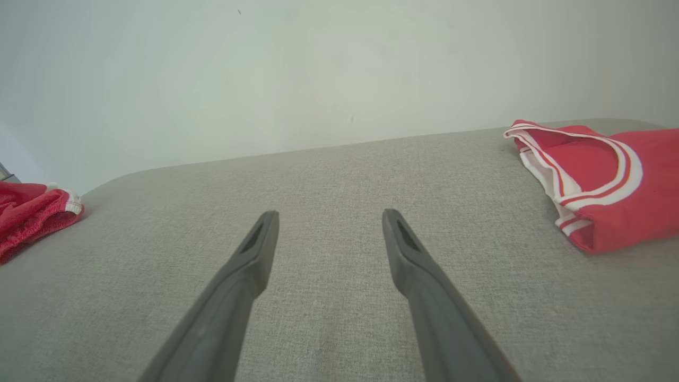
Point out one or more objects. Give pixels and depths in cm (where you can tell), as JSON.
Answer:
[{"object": "garment", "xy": [26, 213]}, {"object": "jersey", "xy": [610, 170], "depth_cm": 20.3}]

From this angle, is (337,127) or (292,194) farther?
(337,127)

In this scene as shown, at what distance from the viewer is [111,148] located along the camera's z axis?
2.413 feet

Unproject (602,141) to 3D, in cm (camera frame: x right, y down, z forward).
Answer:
(24.4, -6.4, 23.1)

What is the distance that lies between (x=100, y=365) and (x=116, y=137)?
0.761m

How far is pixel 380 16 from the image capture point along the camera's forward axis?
0.467m

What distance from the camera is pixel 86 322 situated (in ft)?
0.727

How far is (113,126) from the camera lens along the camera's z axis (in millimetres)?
695

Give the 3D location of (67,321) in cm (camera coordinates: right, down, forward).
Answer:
(-25.4, 10.5, 22.7)

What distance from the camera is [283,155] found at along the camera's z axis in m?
0.459

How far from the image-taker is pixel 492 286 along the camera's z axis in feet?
0.569

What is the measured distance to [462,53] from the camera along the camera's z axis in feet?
1.558

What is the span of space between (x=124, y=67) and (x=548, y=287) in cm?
87.6

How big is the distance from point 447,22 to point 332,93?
0.245m

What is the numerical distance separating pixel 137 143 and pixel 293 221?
27.83 inches

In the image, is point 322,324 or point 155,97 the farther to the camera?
point 155,97

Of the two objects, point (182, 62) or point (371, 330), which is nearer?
point (371, 330)

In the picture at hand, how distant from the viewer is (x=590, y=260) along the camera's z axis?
17.3cm
